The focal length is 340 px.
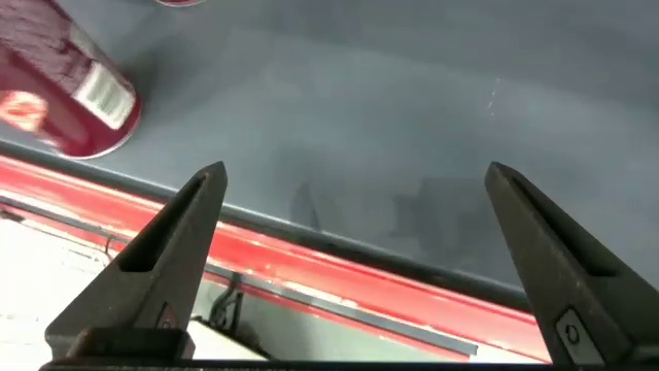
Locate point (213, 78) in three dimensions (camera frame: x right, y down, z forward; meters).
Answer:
(-0.081, -0.076, 0.234)

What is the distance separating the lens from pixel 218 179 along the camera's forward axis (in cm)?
11.8

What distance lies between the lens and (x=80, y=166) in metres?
0.213

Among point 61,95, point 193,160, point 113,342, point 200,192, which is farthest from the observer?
point 193,160

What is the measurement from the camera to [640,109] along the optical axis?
0.211 metres

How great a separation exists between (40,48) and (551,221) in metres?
0.211

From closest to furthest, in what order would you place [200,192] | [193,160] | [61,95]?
1. [200,192]
2. [61,95]
3. [193,160]

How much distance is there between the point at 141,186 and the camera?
0.209 m

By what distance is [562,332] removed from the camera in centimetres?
8.0

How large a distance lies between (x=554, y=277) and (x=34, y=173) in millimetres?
278

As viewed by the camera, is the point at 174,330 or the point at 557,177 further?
the point at 557,177

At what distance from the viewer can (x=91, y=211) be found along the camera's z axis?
21.6cm

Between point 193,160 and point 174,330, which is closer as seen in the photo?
point 174,330

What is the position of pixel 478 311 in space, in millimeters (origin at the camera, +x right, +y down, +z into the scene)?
(77, 64, 174)

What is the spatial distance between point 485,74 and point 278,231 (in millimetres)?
171

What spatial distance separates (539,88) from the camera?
0.220m

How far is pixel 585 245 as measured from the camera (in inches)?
3.25

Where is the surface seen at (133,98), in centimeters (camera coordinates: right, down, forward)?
(-12.3, -5.6, 21.1)

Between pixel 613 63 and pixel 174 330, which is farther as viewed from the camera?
pixel 613 63

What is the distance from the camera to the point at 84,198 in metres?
0.212

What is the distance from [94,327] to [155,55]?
23.3cm

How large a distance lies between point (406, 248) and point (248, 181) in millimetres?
100
